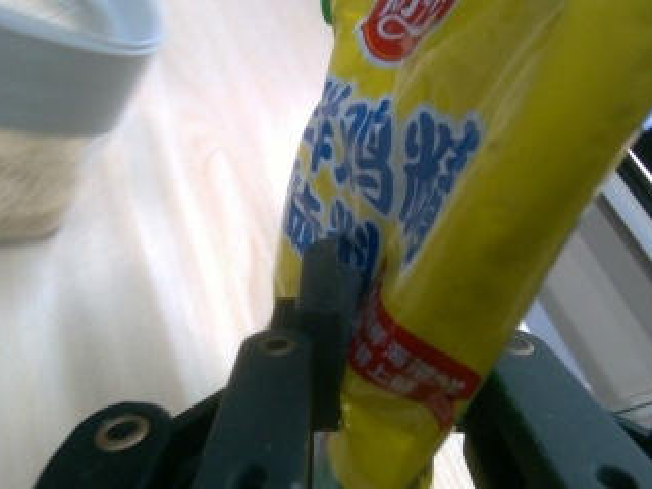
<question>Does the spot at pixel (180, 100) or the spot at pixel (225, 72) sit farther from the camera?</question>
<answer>It would be the spot at pixel (225, 72).</answer>
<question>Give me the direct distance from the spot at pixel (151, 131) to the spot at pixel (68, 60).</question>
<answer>The distance is about 148 millimeters.</answer>
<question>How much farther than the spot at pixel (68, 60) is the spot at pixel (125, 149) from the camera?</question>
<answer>I'd say 122 millimeters.</answer>
